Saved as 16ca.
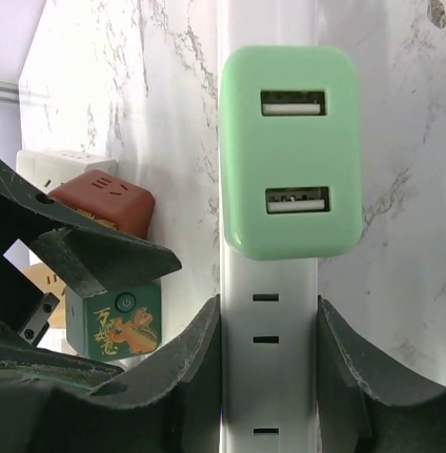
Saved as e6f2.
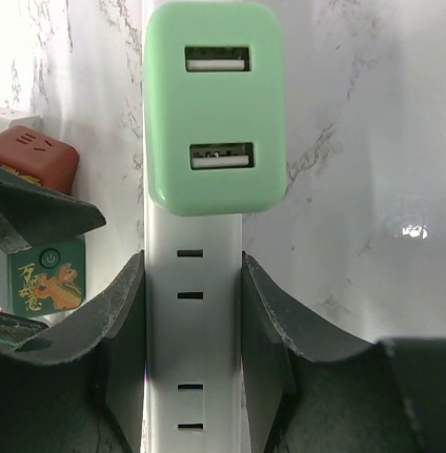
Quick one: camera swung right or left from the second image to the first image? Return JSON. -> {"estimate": "left"}
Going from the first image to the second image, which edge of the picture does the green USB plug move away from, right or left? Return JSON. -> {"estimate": "right"}
